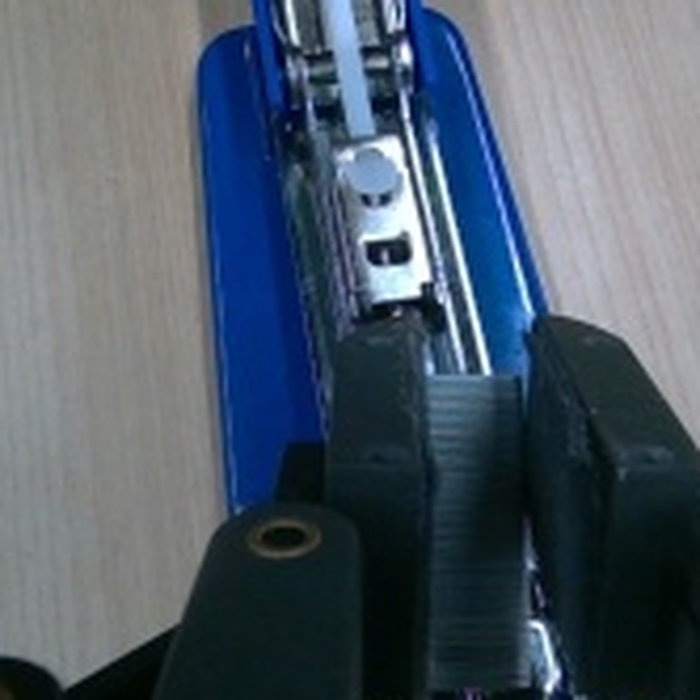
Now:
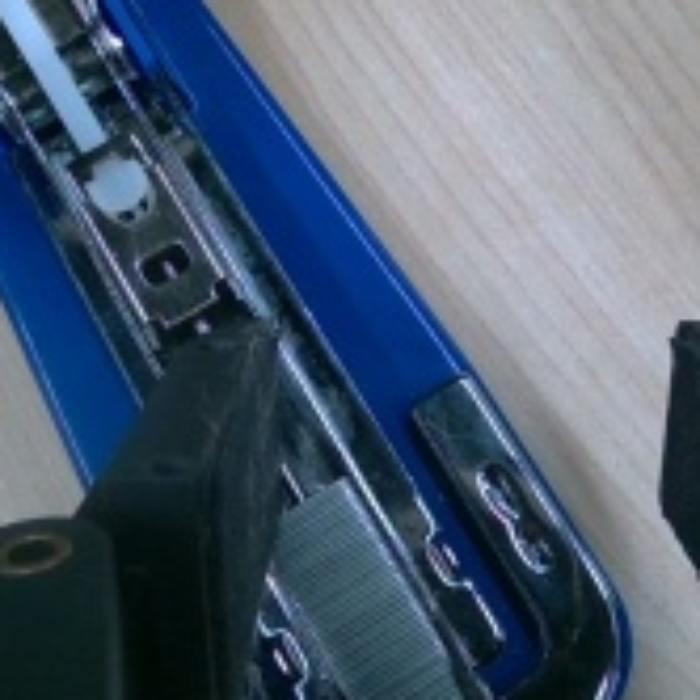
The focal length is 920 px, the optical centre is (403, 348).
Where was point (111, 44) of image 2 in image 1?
[404, 60]
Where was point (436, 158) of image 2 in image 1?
[610, 257]
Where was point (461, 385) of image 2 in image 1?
hidden
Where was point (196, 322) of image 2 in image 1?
[393, 307]
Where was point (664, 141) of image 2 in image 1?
out of view
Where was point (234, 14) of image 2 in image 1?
[480, 69]
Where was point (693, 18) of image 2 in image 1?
out of view
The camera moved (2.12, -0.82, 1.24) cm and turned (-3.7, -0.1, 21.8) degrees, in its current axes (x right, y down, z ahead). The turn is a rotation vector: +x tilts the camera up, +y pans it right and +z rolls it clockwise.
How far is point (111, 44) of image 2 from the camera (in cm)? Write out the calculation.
In image 1: (404, 60)
Lens distortion: small
Without the rotation = (404, 60) rotated by (3.7, 0.1, -21.8) degrees = (285, 15)
Shift in x = 285 − 111 = 174 px
Pixels from centre = 285 − 403 = -118 px
Depth = (focal length × move right − pixels from centre × move ahead) ÷ shift = (920 × 2.12 − (-118) × 1.24) ÷ 174 = (1950.4 − (-146.32)) ÷ 174 = 2096.72 ÷ 174 = 12.1 cm
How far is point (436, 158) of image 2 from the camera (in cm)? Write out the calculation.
In image 1: (610, 257)
Lens distortion: small
Without the rotation = (610, 257) rotated by (3.7, 0.1, -21.8) degrees = (554, 126)
Shift in x = 554 − 436 = 118 px
Pixels from centre = 554 − 403 = 151 px
Depth = (focal length × move right − pixels from centre × move ahead) ÷ shift = (920 × 2.12 − 151 × 1.24) ÷ 118 = (1950.4 − 187.24) ÷ 118 = 1763.16 ÷ 118 = 14.9 cm
